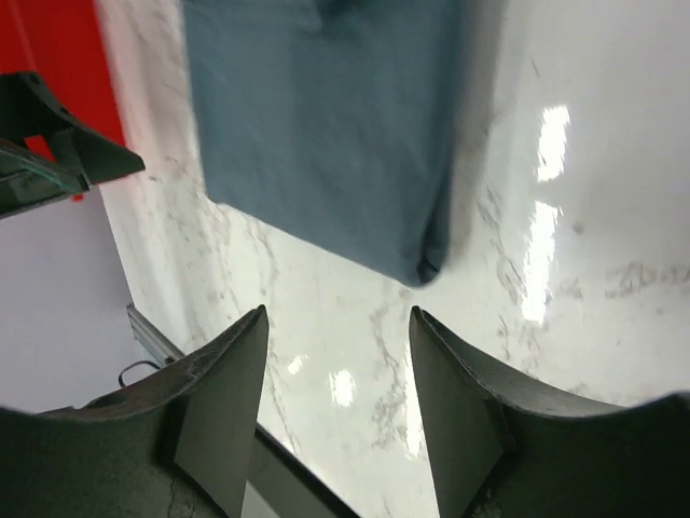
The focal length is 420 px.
How far is it from point x=395, y=136 over to point x=475, y=152 (mm)? Spell it out.
Answer: thirty-eight millimetres
I'm wondering how far point x=493, y=126 is from point x=116, y=292. Answer in mm. Spell it out.
Answer: eight hundred fifty-seven millimetres
please estimate depth for point x=493, y=126
Answer in mm. Spell it out.
Answer: one hundred eighty millimetres
What's the z-distance of point x=395, y=136 from the camera (mm)? Spell it out.
Answer: one hundred ninety-eight millimetres
So how far away from us is point x=42, y=300 in this picture (mm)? Spell it out.
Answer: seven hundred sixty-three millimetres
Farther one, point x=686, y=332 or point x=475, y=152?
Answer: point x=475, y=152
